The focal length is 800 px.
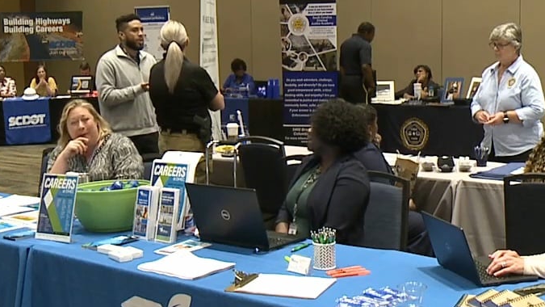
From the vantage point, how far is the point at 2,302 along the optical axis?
10.2 feet

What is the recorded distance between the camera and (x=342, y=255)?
271 centimetres

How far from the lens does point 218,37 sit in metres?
12.7

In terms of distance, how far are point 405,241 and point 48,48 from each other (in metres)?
10.8

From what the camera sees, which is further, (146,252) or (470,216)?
(470,216)

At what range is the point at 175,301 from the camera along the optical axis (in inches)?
97.7

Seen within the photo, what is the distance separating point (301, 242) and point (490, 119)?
2.26 m

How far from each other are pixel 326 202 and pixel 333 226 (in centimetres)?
10

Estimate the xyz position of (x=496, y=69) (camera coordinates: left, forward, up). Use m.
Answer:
(-1.38, 4.88, 0.52)

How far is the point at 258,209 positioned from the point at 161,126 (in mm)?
2635

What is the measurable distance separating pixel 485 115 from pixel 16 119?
8348 mm

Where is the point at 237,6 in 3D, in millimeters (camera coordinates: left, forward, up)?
(510, 12289, 2200)

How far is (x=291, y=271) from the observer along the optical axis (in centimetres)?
255

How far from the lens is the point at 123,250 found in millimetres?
2815

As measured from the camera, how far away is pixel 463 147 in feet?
25.4

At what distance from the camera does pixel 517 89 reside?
4711 mm

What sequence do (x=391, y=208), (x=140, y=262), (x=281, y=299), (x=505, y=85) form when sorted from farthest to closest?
1. (x=505, y=85)
2. (x=391, y=208)
3. (x=140, y=262)
4. (x=281, y=299)

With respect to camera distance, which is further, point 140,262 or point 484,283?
point 140,262

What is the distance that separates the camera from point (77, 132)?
3.73m

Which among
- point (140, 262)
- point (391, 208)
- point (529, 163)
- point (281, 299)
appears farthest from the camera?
point (529, 163)

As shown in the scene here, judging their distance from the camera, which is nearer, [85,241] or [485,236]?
[85,241]

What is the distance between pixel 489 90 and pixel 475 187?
915 mm

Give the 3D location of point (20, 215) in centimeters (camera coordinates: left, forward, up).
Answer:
(109, 360, -27)
